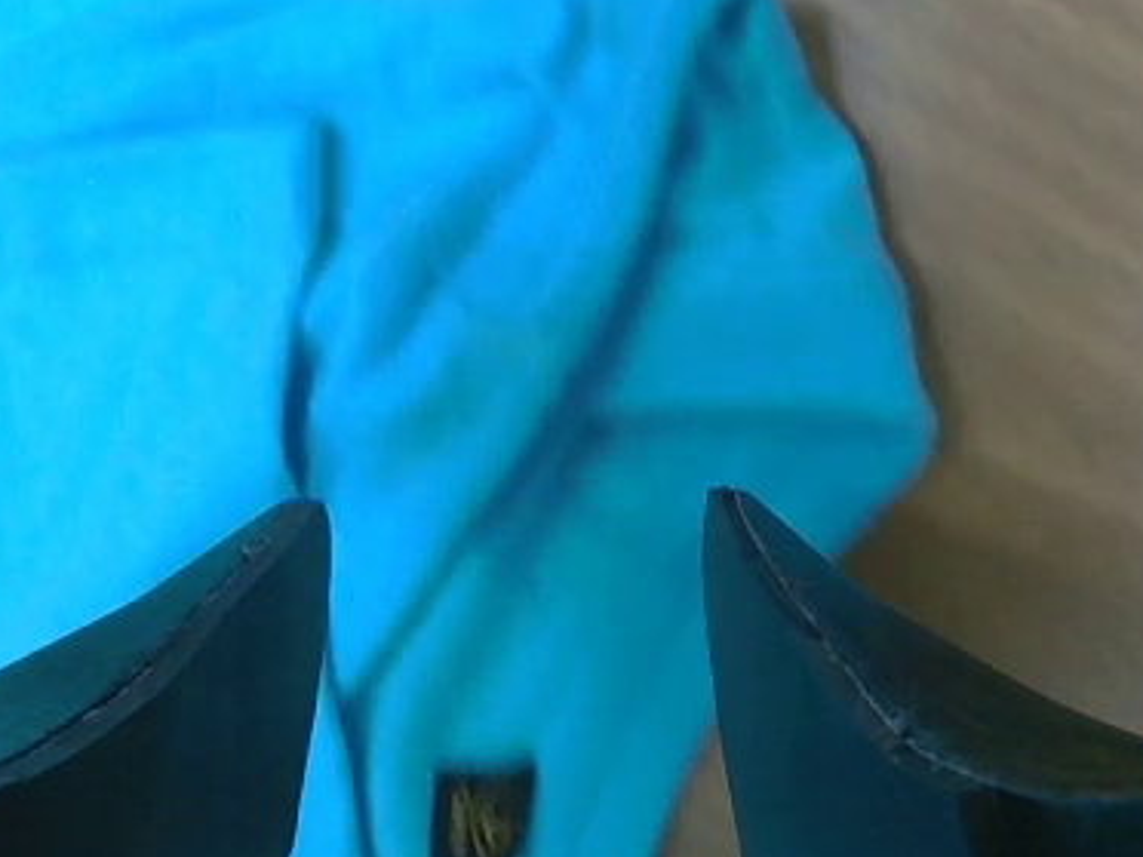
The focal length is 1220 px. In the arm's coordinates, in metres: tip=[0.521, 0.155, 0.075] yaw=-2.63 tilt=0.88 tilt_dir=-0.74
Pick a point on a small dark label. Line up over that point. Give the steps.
Small dark label: pixel (483, 809)
Going straight down, the gripper lands at: (621, 473)
Gap right in the picture: about -0.023 m
Gap up in the picture: about -0.056 m
Picture right, in the arm's axes = (cos(yaw), sin(yaw)) = (cos(-2.63), sin(-2.63)) = (-0.872, -0.490)
Picture up, in the arm's axes = (-sin(yaw), cos(yaw)) = (0.490, -0.872)
Move = gap right * picture right + gap up * picture up = -0.023 * (-0.872, -0.490) + (-0.056) * (0.490, -0.872) = (-0.007, 0.060) m
Target = tip + move = (0.521, 0.155) + (-0.007, 0.060) = (0.514, 0.215) m
Length of the move = sqrt((-0.007)^2 + 0.060^2) = 0.060 m
Lined up before the move (within 0.02 m)? 0.060 >= 0.02, so no
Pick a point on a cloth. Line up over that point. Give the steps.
Cloth: pixel (19, 241)
Going straight down, the gripper lands at: (621, 473)
Gap right in the picture: about -0.112 m
Gap up in the picture: about 0.040 m
Picture right, in the arm's axes = (cos(yaw), sin(yaw)) = (cos(-2.63), sin(-2.63)) = (-0.872, -0.490)
Picture up, in the arm's axes = (-sin(yaw), cos(yaw)) = (0.490, -0.872)
Move = gap right * picture right + gap up * picture up = -0.112 * (-0.872, -0.490) + 0.040 * (0.490, -0.872) = (0.117, 0.020) m
Target = tip + move = (0.521, 0.155) + (0.117, 0.020) = (0.638, 0.175) m
Length of the move = sqrt(0.117^2 + 0.020^2) = 0.119 m
Lined up before the move (within 0.02 m)? 0.119 >= 0.02, so no
